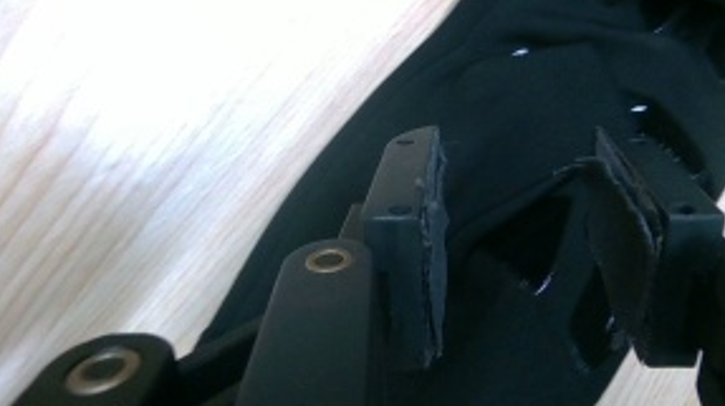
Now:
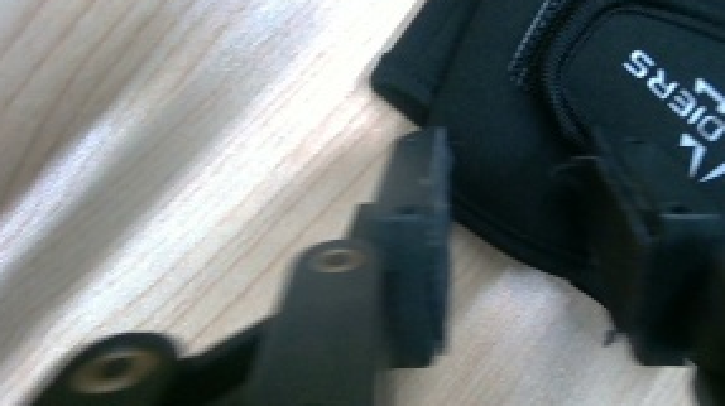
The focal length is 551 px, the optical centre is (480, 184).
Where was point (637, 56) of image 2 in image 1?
hidden
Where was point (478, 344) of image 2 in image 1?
out of view
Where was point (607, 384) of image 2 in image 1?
out of view
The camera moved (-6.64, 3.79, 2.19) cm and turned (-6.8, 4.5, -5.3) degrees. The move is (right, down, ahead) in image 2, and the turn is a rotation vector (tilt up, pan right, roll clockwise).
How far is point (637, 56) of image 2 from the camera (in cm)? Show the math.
Same point in image 1: hidden, so can't triangulate
Depth ≈ 10.3 cm
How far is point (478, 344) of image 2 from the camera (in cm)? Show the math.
Same point in image 1: out of view, so can't triangulate
Depth ≈ 11.7 cm
